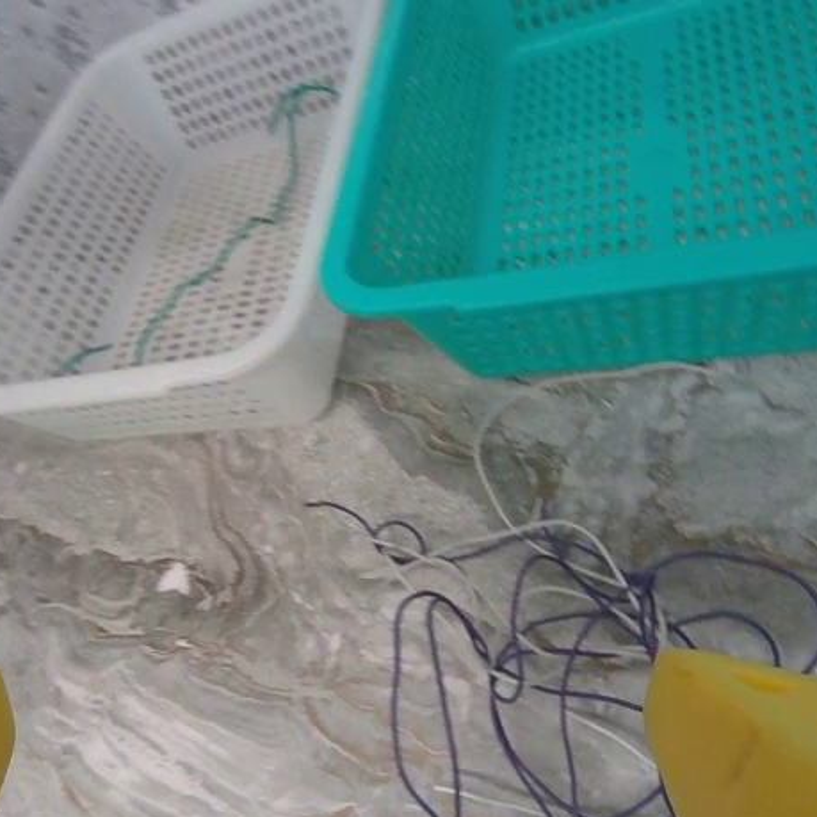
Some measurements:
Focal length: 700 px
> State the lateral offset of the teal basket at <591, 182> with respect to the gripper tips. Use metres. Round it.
Close to 0.16 m right.
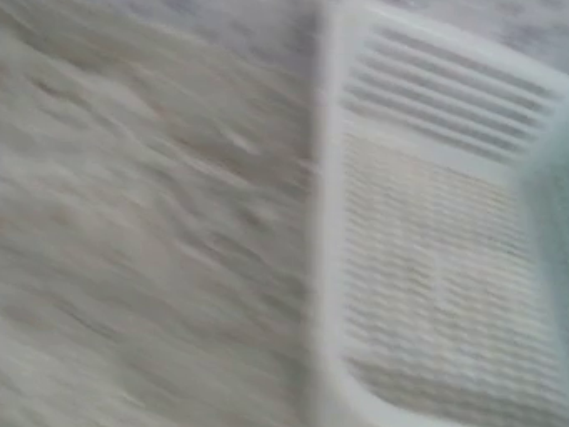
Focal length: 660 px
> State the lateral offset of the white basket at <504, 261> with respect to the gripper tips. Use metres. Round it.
Close to 0.17 m right.
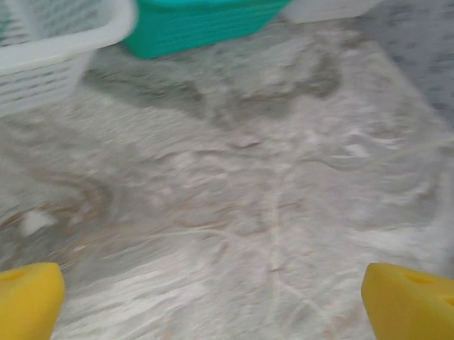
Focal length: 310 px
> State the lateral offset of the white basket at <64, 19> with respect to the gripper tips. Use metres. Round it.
Close to 0.13 m left.
